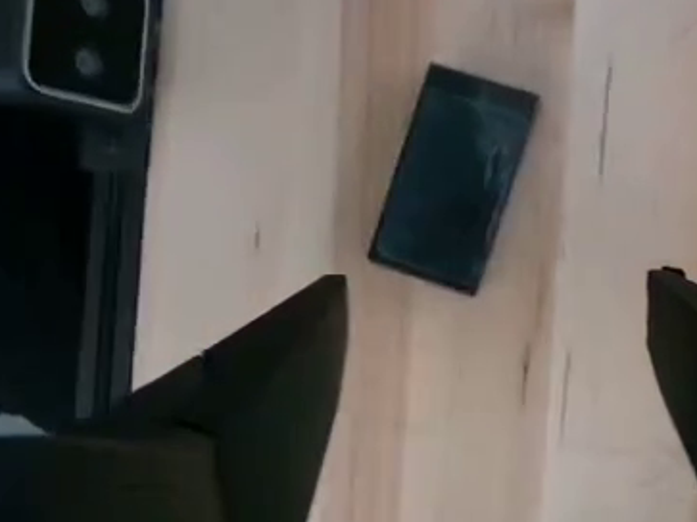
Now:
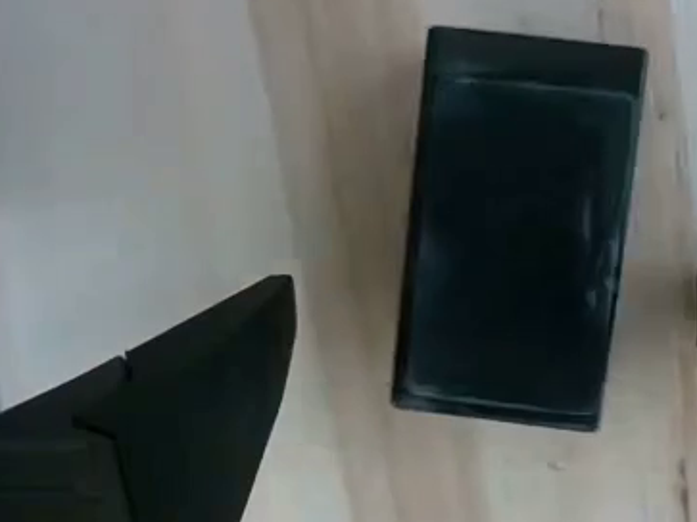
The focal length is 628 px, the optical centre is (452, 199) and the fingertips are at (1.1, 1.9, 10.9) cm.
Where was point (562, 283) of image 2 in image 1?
[470, 206]
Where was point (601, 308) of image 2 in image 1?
[488, 223]
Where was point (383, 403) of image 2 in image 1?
[362, 256]
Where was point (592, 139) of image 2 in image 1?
[502, 138]
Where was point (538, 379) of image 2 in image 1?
[446, 255]
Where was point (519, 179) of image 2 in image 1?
[459, 148]
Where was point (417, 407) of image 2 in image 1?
[380, 262]
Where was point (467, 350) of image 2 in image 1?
[412, 232]
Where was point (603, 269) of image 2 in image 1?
[493, 204]
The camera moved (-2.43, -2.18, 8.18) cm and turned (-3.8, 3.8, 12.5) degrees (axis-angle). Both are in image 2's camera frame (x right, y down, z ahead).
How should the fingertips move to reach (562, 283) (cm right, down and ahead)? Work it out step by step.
Match in image 1: (470, 206)
Lens distortion: small
Corrected for the turn = (470, 206) rotated by (3.8, -3.8, -12.5) degrees = (425, 165)
Parallax in x = 425 − 562 = -137 px
Pixels from centre = 425 − 452 = -27 px
Depth = (focal length × move right − pixels from centre × move ahead) / parallax = (628 × (-2.43) − (-27) × 8.18) / (-137) = (-1526.04 − (-220.86)) / (-137) = -1305.18 / (-137) = 9.5 cm
Right of the camera = (x − centre x) × depth / focal length = (562 − 452) × 9.5 / 628 = 1.7 cm
Down from the camera = (y − centre y) × depth / focal length = (283 − 199) × 9.5 / 628 = 1.3 cm
From the fingertips = (right, down, depth) − fingertips = (1.7, 1.3, 9.5) − (1.1, 1.9, 10.9) = (0.6, -0.6, -1.4) cm
Between the fingers? maybe
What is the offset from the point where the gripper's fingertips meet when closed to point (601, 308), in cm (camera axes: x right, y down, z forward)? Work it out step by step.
Match in image 1: (488, 223)
Lens distortion: small
Corrected for the turn = (488, 223) rotated by (3.8, -3.8, -12.5) degrees = (446, 178)
Parallax in x = 446 − 601 = -155 px
Pixels from centre = 446 − 452 = -6 px
Depth = (focal length × move right − pixels from centre × move ahead) / parallax = (628 × (-2.43) − (-6) × 8.18) / (-155) = (-1526.04 − (-49.08)) / (-155) = -1476.96 / (-155) = 9.5 cm
Right of the camera = (x − centre x) × depth / focal length = (601 − 452) × 9.5 / 628 = 2.3 cm
Down from the camera = (y − centre y) × depth / focal length = (308 − 199) × 9.5 / 628 = 1.6 cm
From the fingertips = (right, down, depth) − fingertips = (2.3, 1.6, 9.5) − (1.1, 1.9, 10.9) = (1.2, -0.3, -1.4) cm
Between the fingers? yes
